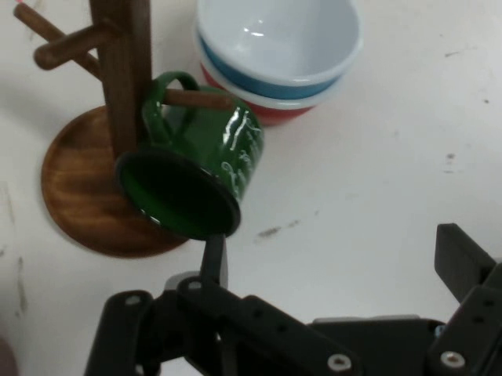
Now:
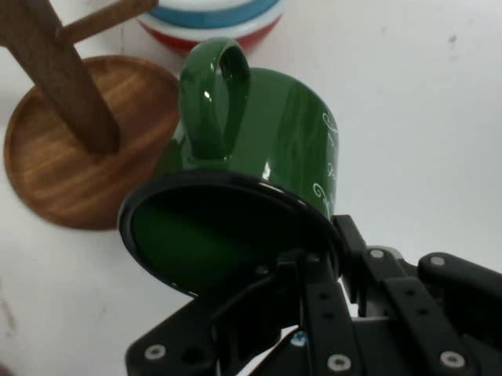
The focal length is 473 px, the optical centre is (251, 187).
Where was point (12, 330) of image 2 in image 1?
[21, 311]
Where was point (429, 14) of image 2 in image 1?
[435, 131]
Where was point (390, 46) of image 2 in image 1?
[399, 148]
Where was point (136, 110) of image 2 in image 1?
hidden
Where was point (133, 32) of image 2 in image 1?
hidden
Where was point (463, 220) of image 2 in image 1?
[433, 310]
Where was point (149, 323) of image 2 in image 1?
hidden
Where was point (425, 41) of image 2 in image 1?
[428, 152]
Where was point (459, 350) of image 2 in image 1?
on the gripper
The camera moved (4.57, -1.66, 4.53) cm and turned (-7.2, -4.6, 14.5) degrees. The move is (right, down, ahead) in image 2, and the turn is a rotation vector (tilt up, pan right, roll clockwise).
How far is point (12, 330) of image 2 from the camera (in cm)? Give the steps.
Match in image 1: (21, 311)
Lens distortion: small
Without the rotation = (21, 311) rotated by (7.2, 4.6, -14.5) degrees = (100, 292)
Disparity in x = 100 - 12 = 88 px
Pixels from centre = 100 - 251 = -151 px
Depth = (focal length * move right - pixels from centre * move ahead) / disparity = (473 * 4.57 - (-151) * 4.53) / 88 = (2161.61 - (-684.03)) / 88 = 2845.64 / 88 = 32.3 cm
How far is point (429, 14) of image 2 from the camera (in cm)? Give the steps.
Match in image 1: (435, 131)
Lens distortion: small
Without the rotation = (435, 131) rotated by (7.2, 4.6, -14.5) degrees = (457, 14)
Disparity in x = 457 - 429 = 28 px
Pixels from centre = 457 - 251 = 206 px
Depth = (focal length * move right - pixels from centre * move ahead) / disparity = (473 * 4.57 - 206 * 4.53) / 28 = (2161.61 - 933.18) / 28 = 1228.43 / 28 = 43.9 cm
